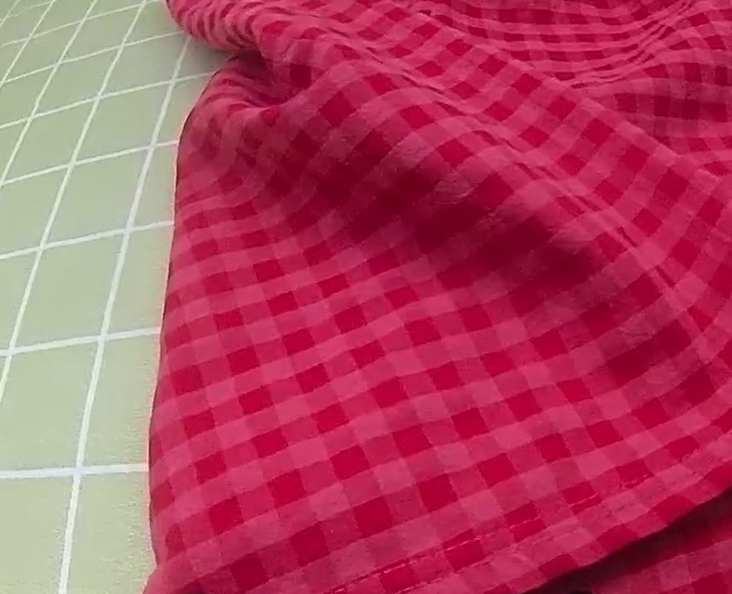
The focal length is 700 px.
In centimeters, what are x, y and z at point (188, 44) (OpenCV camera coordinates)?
(-8.4, -12.5, 31.4)

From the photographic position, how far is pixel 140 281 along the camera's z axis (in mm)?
224

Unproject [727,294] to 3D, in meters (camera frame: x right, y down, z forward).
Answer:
(0.094, -0.004, 0.165)

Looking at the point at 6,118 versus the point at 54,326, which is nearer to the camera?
the point at 54,326

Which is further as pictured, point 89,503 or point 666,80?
point 666,80

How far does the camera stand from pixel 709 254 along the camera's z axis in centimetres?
17.2

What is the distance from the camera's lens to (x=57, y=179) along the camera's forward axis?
26.7 centimetres

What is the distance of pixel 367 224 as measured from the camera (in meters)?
0.203

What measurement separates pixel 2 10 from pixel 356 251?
36.9 cm

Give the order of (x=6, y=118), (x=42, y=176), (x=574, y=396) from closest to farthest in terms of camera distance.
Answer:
(x=574, y=396)
(x=42, y=176)
(x=6, y=118)

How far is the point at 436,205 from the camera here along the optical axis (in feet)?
0.619

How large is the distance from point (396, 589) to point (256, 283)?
99 millimetres

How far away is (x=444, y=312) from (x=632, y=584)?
8.6 centimetres

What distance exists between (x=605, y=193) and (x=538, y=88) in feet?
0.150

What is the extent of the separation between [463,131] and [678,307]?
7.3cm

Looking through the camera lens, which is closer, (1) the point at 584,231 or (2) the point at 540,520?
(2) the point at 540,520

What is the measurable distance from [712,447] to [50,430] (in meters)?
0.185

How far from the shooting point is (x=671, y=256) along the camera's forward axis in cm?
17.8

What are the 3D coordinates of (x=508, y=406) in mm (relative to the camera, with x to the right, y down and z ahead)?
(35, 27, 169)

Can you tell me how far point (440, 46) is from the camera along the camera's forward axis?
236 millimetres

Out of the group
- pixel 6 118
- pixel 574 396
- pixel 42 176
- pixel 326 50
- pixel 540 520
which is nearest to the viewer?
pixel 540 520

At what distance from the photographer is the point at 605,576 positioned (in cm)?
14.4

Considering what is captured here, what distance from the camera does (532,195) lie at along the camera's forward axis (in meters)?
0.177
